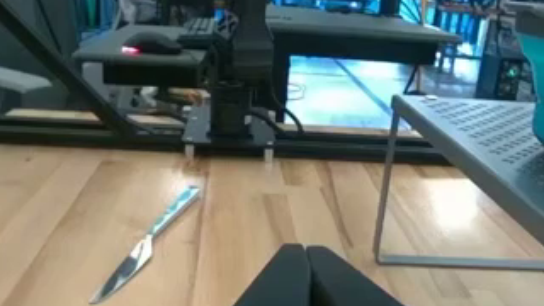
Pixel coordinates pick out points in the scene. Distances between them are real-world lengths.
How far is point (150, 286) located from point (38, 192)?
0.757 ft

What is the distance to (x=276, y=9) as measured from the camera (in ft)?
4.446

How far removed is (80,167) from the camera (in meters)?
0.678

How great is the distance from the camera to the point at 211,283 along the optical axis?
454 millimetres

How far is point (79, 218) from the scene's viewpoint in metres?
0.547

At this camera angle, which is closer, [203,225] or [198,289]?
[198,289]

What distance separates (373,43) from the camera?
3.670ft

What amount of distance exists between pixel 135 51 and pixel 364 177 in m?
0.606

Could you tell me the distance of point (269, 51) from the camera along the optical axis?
722 mm

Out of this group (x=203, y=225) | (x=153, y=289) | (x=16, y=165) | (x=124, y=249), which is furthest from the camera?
(x=16, y=165)

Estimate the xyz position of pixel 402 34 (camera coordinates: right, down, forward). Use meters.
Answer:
(0.260, -0.236, 1.121)

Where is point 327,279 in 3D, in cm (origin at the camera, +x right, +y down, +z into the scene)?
(0.9, 2.0, 8.7)

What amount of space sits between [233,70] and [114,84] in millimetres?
465

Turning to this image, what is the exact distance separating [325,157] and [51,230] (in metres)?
0.392

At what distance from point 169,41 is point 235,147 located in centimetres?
51.0

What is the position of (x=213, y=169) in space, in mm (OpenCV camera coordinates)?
(-75, 21, 707)

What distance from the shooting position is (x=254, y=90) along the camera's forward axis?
2.530ft

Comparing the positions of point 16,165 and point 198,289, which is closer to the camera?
point 198,289

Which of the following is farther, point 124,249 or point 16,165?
point 16,165

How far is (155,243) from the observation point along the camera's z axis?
510 mm

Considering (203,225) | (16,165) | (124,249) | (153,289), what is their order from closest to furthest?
(153,289)
(124,249)
(203,225)
(16,165)

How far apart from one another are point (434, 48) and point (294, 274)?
112.8cm

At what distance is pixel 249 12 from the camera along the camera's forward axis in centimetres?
69.4
